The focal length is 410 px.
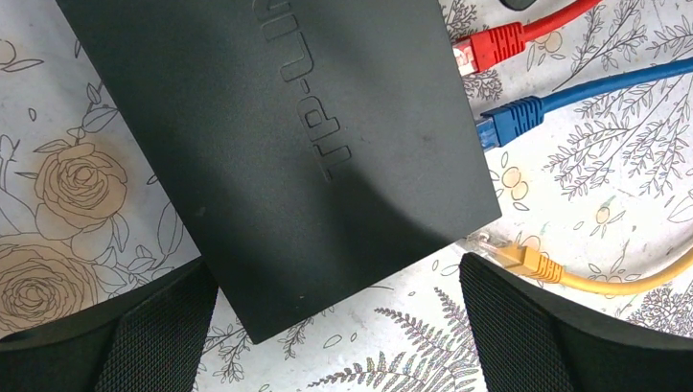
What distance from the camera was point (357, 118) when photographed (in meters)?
0.13

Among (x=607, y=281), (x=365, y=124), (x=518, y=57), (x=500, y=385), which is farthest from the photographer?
(x=607, y=281)

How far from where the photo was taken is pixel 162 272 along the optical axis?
0.15 metres

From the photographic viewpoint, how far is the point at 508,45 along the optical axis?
0.15 metres

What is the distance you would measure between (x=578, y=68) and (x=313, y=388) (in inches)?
7.06

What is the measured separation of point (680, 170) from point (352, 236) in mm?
184

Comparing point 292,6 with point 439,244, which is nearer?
point 292,6

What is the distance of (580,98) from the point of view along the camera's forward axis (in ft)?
0.52

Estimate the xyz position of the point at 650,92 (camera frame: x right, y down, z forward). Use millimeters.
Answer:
(142, -48, 192)

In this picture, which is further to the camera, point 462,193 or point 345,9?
point 462,193

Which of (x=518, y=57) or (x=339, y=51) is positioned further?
(x=518, y=57)

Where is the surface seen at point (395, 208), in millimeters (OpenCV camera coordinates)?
(16, 4, 138)

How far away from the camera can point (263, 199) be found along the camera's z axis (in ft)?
0.41

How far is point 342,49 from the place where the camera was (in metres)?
0.12

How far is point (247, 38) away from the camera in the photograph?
116mm

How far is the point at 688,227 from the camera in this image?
8.56 inches

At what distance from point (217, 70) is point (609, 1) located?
0.17 meters

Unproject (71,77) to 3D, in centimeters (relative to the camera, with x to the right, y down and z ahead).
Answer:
(-8.6, -3.7, 12.8)

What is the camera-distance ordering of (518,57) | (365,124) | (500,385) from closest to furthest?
(500,385), (365,124), (518,57)

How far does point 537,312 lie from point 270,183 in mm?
80

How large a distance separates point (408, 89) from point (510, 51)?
4.5 cm

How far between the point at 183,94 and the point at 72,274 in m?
0.08

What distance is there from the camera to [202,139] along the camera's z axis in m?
0.12
